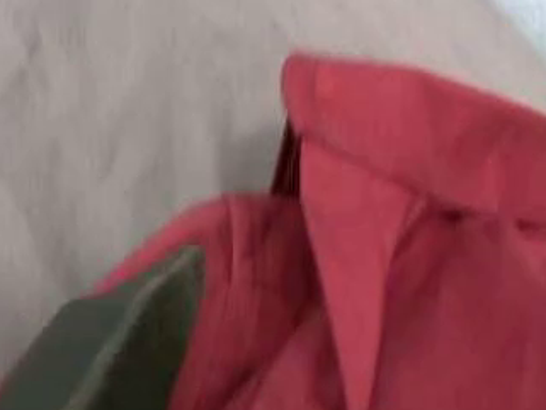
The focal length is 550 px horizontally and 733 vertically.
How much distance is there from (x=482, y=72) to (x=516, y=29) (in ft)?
0.351

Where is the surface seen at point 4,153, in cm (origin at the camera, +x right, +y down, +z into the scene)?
(-6.9, -0.9, 15.8)

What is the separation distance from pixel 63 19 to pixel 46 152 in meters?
0.035

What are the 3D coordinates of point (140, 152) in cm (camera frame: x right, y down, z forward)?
(-3.9, -1.1, 17.9)

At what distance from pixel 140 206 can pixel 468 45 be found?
0.241 metres

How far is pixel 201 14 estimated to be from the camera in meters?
0.213

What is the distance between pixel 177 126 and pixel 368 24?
12.6 cm

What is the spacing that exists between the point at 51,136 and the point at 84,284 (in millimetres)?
33

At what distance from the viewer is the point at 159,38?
0.647ft

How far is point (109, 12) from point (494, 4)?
1.066 ft

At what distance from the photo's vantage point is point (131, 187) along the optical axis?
17.3 centimetres

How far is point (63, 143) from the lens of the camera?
0.167 metres

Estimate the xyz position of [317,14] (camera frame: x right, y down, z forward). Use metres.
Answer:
(0.021, -0.064, 0.255)

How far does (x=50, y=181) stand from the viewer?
162mm

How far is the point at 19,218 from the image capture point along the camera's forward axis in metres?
0.154

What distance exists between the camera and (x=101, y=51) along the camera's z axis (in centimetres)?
18.3

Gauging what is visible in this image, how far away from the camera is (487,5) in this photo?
38.2 cm

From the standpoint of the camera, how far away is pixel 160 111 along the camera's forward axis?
0.187 meters
